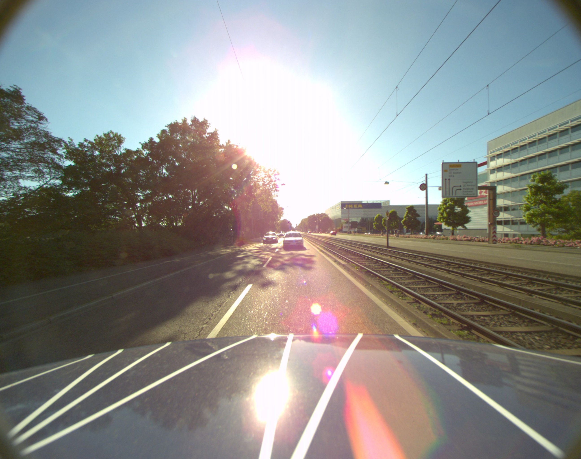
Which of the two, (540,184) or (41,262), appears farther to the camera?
(540,184)

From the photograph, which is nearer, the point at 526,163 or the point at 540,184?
the point at 540,184

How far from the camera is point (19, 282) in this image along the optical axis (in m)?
6.16

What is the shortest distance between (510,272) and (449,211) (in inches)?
1021

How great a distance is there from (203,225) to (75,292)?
14273 millimetres

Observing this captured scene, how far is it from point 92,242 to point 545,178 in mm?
33922

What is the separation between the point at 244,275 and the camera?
7757 mm

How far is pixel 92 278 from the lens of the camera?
7505 millimetres

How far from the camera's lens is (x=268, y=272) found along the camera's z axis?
808 cm

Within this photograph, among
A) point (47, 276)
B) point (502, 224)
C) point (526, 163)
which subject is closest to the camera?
point (47, 276)

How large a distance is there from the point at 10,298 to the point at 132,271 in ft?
11.2

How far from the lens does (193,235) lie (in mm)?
17985

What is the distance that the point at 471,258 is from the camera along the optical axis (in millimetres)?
11929

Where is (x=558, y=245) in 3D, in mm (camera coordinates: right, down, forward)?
(21996, 1129, 16807)

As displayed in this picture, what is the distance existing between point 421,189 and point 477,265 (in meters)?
13.4

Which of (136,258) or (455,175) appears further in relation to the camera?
(455,175)

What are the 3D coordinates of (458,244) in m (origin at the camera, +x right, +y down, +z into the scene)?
(18.74, 1.40, 22.96)

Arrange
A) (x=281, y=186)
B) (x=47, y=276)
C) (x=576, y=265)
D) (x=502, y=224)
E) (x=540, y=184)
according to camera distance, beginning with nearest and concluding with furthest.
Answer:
(x=47, y=276) < (x=576, y=265) < (x=540, y=184) < (x=281, y=186) < (x=502, y=224)

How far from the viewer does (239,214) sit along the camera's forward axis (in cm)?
3631

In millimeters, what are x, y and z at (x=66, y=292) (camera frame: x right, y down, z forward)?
(-6451, 1722, 5831)

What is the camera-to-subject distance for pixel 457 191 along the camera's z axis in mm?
20160

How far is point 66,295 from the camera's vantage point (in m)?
5.52

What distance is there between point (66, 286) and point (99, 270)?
2.77 metres
